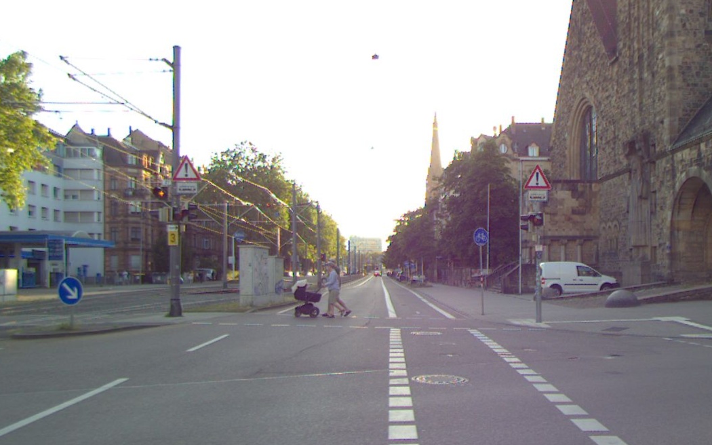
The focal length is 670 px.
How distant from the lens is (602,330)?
615 inches

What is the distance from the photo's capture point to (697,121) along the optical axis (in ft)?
92.5

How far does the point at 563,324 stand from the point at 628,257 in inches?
746

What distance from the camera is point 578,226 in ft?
134

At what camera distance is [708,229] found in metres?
30.7

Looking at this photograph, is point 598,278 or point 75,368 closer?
point 75,368

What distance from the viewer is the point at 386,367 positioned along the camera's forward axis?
9.34 m

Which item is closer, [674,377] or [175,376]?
[674,377]

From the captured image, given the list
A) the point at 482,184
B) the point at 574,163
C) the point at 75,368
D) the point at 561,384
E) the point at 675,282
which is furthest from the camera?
the point at 482,184

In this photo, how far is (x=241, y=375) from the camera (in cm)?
886

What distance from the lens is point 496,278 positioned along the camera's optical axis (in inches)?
1800

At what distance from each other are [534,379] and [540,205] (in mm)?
34399

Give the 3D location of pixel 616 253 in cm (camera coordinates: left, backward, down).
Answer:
(-1513, -3716, 167)

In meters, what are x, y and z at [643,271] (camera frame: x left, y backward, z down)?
(-14.68, -32.54, 2.34)

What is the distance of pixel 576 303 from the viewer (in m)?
23.2

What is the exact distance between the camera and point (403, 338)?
1308 cm

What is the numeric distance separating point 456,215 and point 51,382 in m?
48.6

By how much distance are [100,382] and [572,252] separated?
121 feet

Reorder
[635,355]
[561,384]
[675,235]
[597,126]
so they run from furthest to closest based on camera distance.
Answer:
1. [597,126]
2. [675,235]
3. [635,355]
4. [561,384]

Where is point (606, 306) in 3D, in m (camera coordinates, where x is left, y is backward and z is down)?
(-8.41, -21.40, 2.68)

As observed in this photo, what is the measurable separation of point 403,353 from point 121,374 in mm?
4215

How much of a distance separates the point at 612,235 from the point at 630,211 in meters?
5.00

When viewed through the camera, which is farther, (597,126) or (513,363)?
(597,126)
